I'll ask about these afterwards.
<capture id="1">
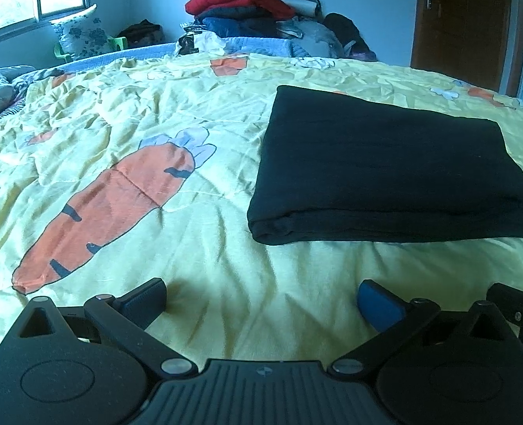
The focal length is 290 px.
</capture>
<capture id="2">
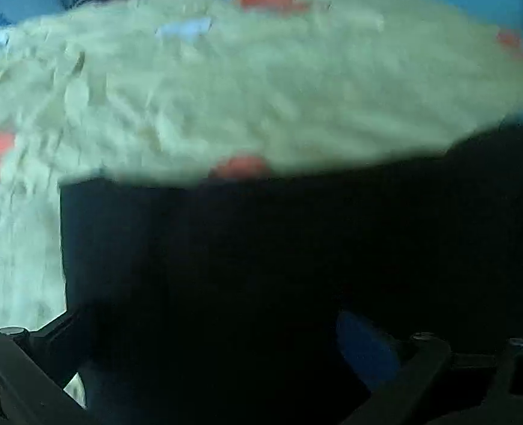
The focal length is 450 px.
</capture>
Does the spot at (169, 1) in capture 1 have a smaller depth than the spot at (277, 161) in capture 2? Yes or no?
No
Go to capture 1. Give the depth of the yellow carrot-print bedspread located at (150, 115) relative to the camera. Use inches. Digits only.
13.8
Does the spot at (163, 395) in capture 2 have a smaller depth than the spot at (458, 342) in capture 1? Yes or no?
No
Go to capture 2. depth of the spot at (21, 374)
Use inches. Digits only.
3.0
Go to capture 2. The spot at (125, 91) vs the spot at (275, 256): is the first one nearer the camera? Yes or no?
No
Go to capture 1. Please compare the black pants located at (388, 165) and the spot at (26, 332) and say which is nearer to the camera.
spot at (26, 332)
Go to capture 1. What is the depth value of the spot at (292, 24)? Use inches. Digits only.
68.7
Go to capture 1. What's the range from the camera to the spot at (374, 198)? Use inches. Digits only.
6.6
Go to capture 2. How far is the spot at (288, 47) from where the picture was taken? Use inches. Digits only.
16.1
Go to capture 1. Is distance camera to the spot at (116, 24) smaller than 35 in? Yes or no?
No
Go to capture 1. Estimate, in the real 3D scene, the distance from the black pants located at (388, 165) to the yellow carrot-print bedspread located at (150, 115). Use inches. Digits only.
11.8
